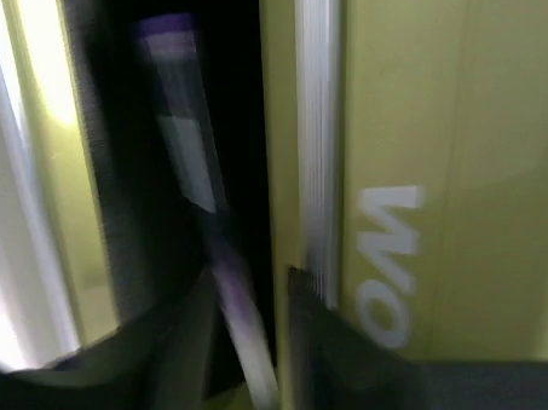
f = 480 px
Estimate the distance from the camera to point [332, 88]. (Unit: centimetres)
=> 10.9 centimetres.
how far away is point [540, 17] from the camera in this shot
(Unit: centimetres)
=> 6.7 centimetres.
How far is point [287, 249] from me, looking through this camera in centimetres?
=> 14.8 centimetres.
What's the 3D distance point [463, 264] to point [81, 17] in centimetres?
=> 16.2 centimetres.
How far into the scene is point [463, 264], counting from the camera in centimetres?
=> 9.0 centimetres.
